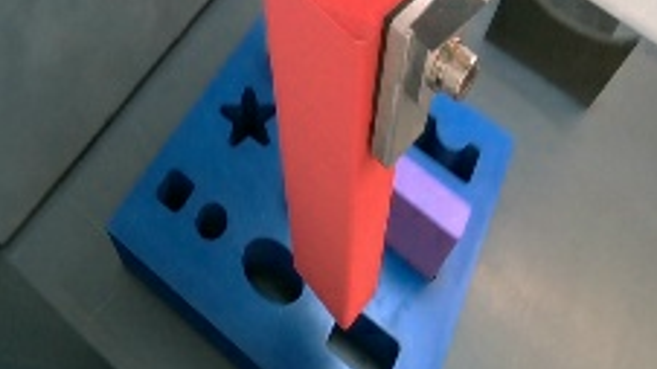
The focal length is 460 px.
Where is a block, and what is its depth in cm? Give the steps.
Pixel: (425, 216)
Edges: (393, 248), (443, 184)
Span in the image = sqrt((443 - 393)^2 + (248 - 184)^2) = 81 px
Physical span: about 5.1 cm
Depth = focal length * physical span / span in the image = 460 * 5.1 / 81 = 29.0 cm
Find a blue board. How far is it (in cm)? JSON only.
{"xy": [207, 228], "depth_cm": 34.3}
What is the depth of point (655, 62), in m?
0.505
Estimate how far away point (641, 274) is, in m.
0.396
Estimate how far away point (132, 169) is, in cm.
38.5
